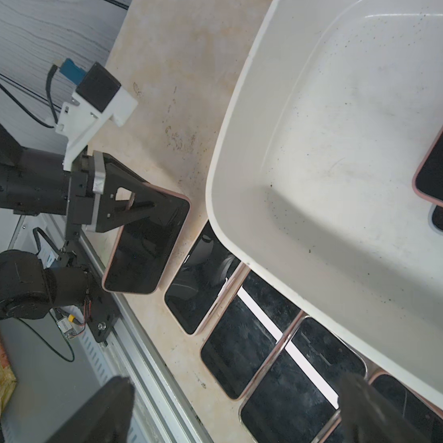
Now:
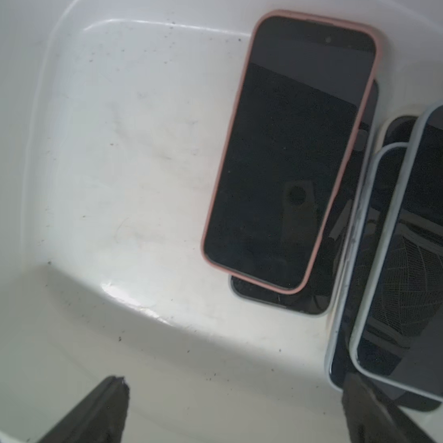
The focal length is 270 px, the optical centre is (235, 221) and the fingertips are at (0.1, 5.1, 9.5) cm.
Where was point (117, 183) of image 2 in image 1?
[342, 132]
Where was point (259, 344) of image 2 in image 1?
out of view
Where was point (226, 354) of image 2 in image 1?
[406, 284]
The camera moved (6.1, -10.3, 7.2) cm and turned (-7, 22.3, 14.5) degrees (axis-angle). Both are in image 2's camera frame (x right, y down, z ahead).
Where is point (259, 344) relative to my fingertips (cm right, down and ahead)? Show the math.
Match in image 1: out of view, so can't triangulate
Depth by eye ~ 20.4 cm
Right of the camera ~ 1.8 cm
Down from the camera ~ 8.6 cm
From the fingertips = (right, down, depth) - fingertips = (1.8, 8.6, 20.4) - (0.1, 5.1, 9.5) = (1.7, 3.5, 10.9) cm
Would closing now pinch that exact spot? no
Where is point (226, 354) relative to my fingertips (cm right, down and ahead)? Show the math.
Match in image 1: (406, 284)
Lens distortion: small
With the camera's turn undone = (406, 284) rotated by (7, -22.3, -14.5) degrees = (287, 218)
Disparity in y = 218 - 354 = -136 px
Pixels from centre = 218 - 221 = -3 px
Depth = (focal length * move down - pixels from centre * move ahead) / disparity = (270 * (-10.3) - (-3) * 7.2) / (-136) = (-2781 - (-21.6)) / (-136) = -2759.4 / (-136) = 20.3 cm
Right of the camera ~ -0.7 cm
Down from the camera ~ 9.3 cm
From the fingertips = (right, down, depth) - fingertips = (-0.7, 9.3, 20.3) - (0.1, 5.1, 9.5) = (-0.8, 4.2, 10.8) cm
Would closing now pinch that exact spot? no
